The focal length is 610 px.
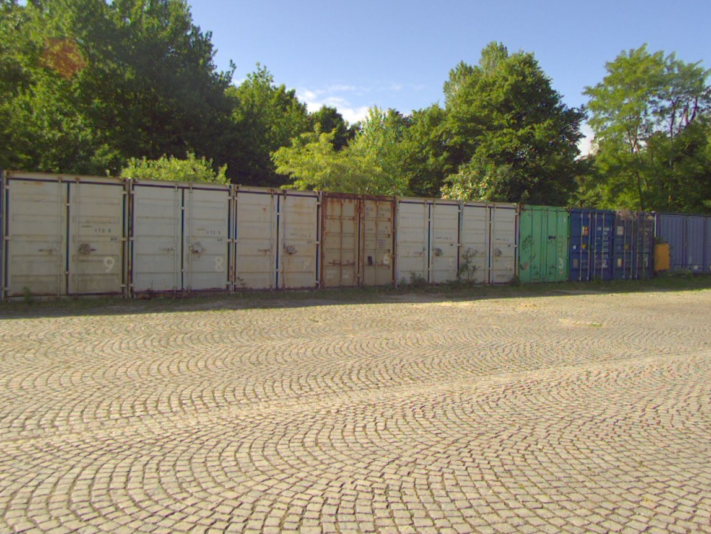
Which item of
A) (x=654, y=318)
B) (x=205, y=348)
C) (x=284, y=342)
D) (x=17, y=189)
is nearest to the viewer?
(x=205, y=348)

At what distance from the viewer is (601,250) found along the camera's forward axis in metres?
22.5

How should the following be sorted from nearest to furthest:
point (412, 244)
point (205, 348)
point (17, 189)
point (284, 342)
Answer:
point (205, 348) → point (284, 342) → point (17, 189) → point (412, 244)

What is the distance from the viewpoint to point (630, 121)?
154 feet

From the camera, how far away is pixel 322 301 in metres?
13.4

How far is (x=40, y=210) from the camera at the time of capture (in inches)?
478

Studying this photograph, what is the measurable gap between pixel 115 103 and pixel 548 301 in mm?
24366

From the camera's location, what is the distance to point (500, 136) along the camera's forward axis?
40287 millimetres

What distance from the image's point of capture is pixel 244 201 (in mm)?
14632

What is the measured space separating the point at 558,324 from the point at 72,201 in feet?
32.9

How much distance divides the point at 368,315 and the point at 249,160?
2456 cm

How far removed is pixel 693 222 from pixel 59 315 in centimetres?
2551

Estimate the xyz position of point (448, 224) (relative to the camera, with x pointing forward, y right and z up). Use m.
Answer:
(18.31, 2.75, 1.23)

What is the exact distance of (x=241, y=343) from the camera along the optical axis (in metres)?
8.43

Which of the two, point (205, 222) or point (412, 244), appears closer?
point (205, 222)

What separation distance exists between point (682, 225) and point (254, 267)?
64.8 feet

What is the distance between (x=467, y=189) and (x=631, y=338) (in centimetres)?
3053

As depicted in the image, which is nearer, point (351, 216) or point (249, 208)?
point (249, 208)

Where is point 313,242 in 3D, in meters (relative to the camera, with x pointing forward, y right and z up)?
(15.79, -1.10, 0.62)

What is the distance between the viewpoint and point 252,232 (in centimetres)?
1482

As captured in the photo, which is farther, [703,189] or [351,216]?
[703,189]

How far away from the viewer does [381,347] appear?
28.5 ft

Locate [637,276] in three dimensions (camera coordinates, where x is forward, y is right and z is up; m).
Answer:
(23.19, 10.40, -0.31)
